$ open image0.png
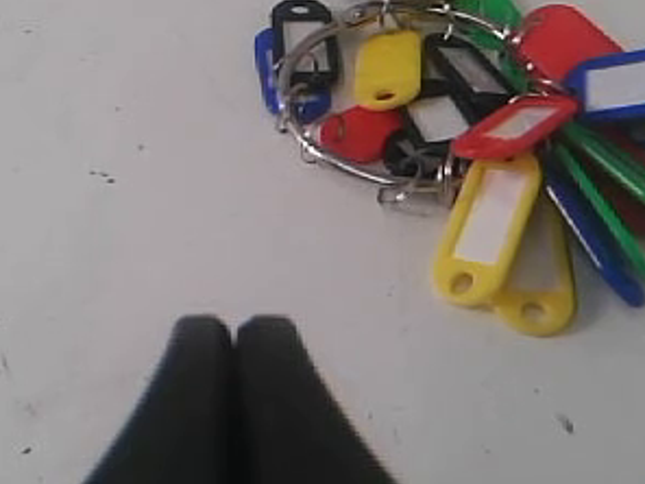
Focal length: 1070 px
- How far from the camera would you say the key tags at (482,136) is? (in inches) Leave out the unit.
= 11.5
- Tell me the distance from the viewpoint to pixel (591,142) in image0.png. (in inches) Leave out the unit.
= 11.8
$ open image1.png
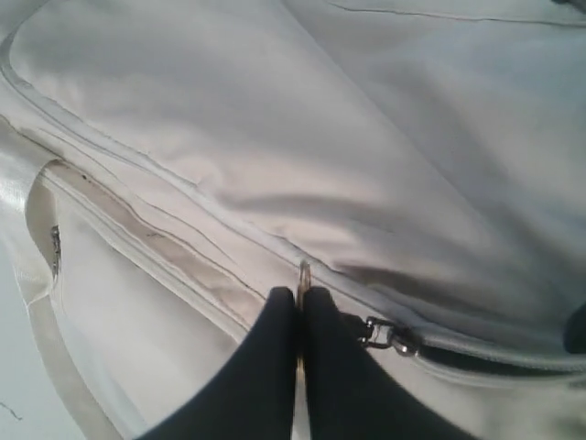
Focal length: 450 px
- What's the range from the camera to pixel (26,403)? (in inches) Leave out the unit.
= 14.4
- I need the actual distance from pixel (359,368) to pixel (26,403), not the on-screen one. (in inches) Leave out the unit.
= 15.3
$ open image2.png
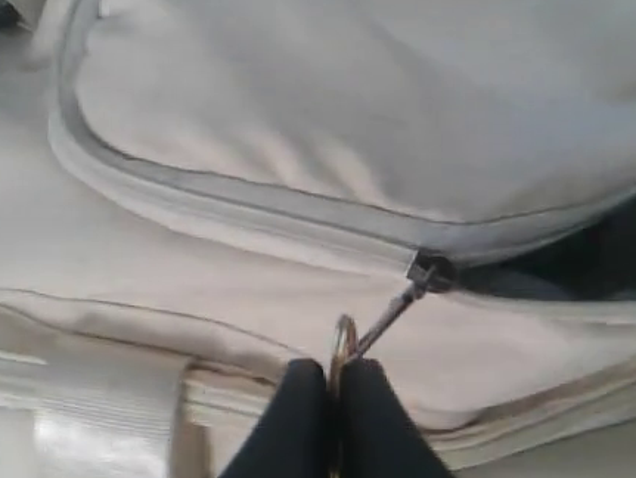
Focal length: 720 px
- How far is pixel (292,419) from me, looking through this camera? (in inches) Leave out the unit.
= 3.7
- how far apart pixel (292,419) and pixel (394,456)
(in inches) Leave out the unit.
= 0.6
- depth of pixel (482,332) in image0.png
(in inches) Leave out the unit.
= 11.2
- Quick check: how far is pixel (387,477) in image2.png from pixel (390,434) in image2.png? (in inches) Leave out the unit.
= 0.4
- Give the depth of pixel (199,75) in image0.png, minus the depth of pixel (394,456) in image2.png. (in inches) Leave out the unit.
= 10.2
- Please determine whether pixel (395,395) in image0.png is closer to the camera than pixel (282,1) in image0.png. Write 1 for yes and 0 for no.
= 1
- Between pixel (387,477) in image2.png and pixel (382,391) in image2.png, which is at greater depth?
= pixel (382,391) in image2.png
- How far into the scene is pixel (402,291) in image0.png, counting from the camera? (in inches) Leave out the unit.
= 11.5
